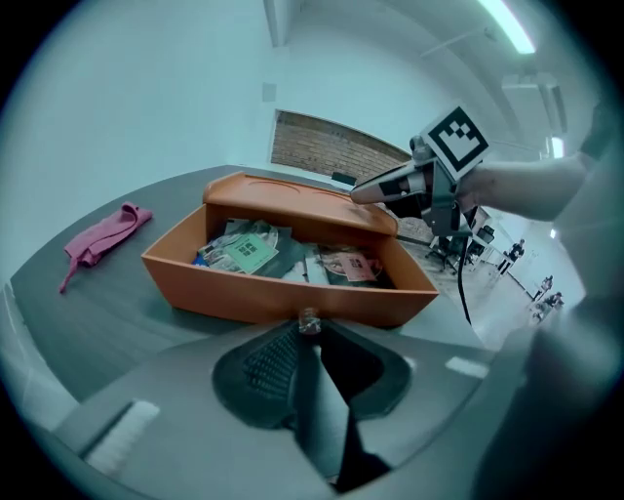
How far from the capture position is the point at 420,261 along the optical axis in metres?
1.907

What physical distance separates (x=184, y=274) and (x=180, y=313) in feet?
0.125

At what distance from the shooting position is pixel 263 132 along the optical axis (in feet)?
4.111

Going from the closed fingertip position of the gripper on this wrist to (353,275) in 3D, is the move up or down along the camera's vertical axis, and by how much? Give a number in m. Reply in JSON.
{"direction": "up", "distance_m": 0.023}

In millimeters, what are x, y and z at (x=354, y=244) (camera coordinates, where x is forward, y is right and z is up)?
(195, 62, 5)

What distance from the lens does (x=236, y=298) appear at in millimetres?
104

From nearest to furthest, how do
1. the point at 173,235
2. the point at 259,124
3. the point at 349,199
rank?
1. the point at 173,235
2. the point at 349,199
3. the point at 259,124

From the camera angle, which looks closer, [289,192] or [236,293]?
[236,293]

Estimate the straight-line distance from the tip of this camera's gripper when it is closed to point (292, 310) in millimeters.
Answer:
21

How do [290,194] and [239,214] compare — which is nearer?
[239,214]

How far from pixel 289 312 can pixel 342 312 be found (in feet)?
0.145

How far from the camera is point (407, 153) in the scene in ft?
5.207

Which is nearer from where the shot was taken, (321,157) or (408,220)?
(321,157)

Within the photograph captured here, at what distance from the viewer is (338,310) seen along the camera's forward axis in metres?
0.113

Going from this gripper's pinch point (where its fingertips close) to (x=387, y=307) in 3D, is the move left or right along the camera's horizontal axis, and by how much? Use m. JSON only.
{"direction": "right", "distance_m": 0.063}

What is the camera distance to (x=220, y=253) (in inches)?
5.31

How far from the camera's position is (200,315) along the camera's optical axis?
0.100m

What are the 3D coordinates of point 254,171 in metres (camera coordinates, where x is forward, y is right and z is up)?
(0.755, -0.305, 0.437)

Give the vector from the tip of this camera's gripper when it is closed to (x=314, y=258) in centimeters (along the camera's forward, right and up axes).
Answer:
(4.9, -0.2, 4.2)

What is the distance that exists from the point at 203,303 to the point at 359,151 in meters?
2.083

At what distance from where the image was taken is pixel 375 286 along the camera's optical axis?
0.149 m

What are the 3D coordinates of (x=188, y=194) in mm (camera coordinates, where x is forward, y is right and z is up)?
(305, -309, 138)

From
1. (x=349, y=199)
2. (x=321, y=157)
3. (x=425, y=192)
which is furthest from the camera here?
(x=321, y=157)

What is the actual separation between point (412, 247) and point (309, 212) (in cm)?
278.0

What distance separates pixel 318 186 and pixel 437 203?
707 millimetres

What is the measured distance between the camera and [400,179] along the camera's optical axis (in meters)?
0.153

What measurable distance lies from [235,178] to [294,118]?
5.843ft
